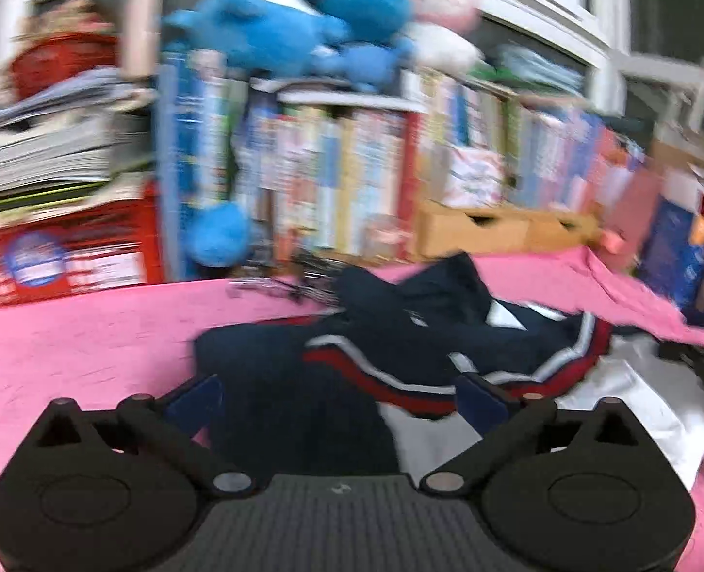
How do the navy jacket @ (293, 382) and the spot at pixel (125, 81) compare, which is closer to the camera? The navy jacket @ (293, 382).
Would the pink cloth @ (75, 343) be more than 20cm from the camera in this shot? Yes.
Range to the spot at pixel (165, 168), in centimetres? 36.5cm.
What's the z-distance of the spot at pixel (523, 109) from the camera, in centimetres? 55.3cm.
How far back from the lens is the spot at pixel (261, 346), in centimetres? 27.7cm.
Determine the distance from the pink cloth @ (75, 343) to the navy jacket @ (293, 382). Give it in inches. 9.7in.
